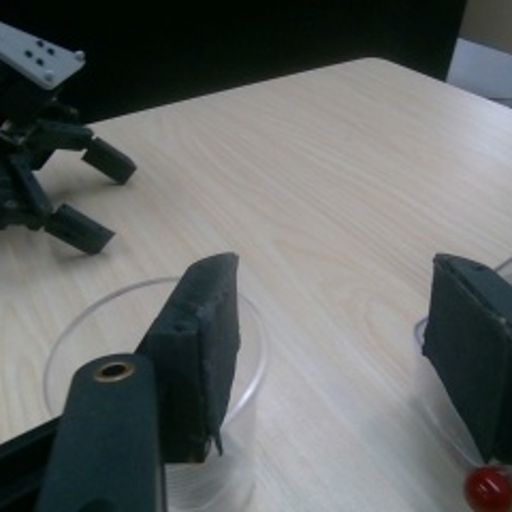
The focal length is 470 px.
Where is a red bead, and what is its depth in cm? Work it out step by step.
Location: (489, 487)
Edges: (464, 489), (510, 489)
Size in the image = 510 − 464 = 46 px
True size ≈ 1.7 cm
Distance = focal length × true size / size in the image = 470 × 1.7 / 46 = 17.4 cm
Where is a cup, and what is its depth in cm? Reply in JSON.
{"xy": [208, 485], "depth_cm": 16.4}
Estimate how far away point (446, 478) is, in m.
0.209
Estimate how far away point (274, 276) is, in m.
0.310
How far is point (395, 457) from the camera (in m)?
0.217
